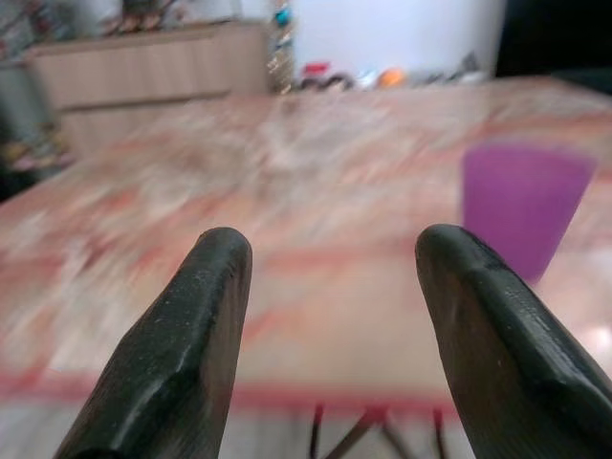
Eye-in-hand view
[INFO] camera depth of the surface at (393, 170) (metres): 0.462
[INFO] distance the surface at (110, 270) to the surface at (523, 93) (metres): 0.841
[INFO] the surface at (523, 93) distance from viewpoint (metres): 0.801
[INFO] depth at the surface at (441, 316) (metres): 0.090
[INFO] the surface at (479, 332) camera range (metres): 0.069
[INFO] the surface at (73, 215) or the surface at (297, 142) in front: surface at (73, 215)
[INFO] the surface at (110, 270) z distance from camera (metres): 0.330
[INFO] distance from the surface at (393, 170) to the surface at (479, 332) (metres): 0.410
